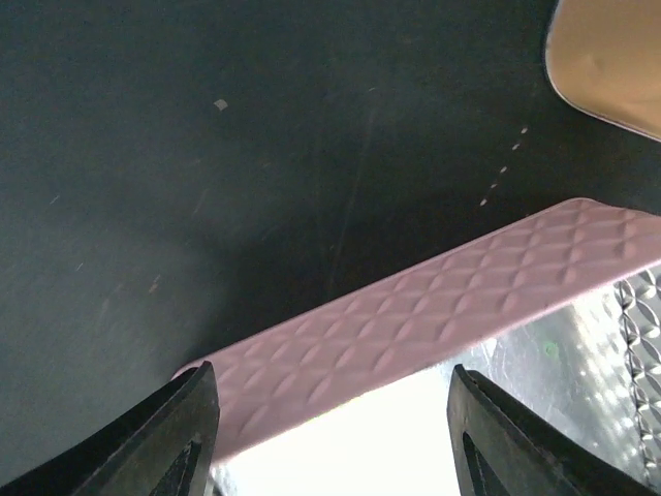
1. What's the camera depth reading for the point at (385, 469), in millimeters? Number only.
157
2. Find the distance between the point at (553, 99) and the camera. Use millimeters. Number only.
133
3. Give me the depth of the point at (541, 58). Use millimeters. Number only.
129
